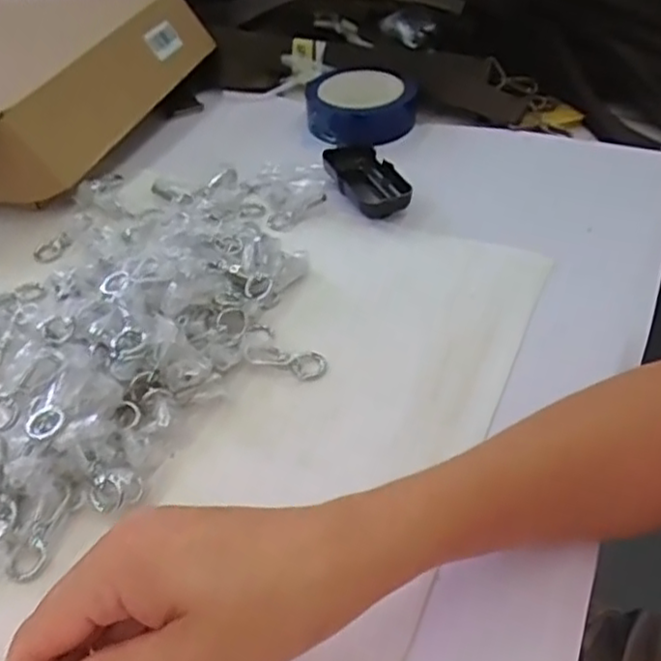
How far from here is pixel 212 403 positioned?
437 mm

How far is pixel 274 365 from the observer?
0.46 metres

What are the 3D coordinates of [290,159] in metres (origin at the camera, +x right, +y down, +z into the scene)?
(-0.043, -0.183, 0.722)

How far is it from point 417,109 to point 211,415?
1.506ft

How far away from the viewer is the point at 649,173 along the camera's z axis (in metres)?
0.68

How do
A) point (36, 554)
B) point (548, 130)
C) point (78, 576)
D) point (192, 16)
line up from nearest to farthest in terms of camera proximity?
point (78, 576) → point (36, 554) → point (548, 130) → point (192, 16)

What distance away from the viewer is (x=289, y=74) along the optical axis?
0.82 metres

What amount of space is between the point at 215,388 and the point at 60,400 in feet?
0.31

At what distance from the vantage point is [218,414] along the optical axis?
43.2cm

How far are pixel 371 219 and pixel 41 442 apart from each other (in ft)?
1.08

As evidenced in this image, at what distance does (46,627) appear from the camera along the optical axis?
0.25m

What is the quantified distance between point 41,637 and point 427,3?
0.71 meters

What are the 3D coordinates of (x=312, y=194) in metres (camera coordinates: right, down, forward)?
(-0.016, -0.123, 0.609)

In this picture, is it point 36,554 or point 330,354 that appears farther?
point 330,354

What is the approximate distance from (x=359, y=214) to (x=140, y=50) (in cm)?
32.8

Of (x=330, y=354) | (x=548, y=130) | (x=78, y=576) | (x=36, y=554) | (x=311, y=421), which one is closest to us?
(x=78, y=576)

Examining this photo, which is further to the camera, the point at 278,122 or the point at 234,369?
the point at 278,122

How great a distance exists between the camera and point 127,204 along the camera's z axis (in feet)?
2.01

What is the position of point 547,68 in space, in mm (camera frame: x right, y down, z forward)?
(228, -276, 707)

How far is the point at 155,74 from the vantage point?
73.9cm

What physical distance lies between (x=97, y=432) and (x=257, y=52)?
0.58 meters

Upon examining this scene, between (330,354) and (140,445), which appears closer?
(140,445)

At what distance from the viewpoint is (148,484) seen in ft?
1.33
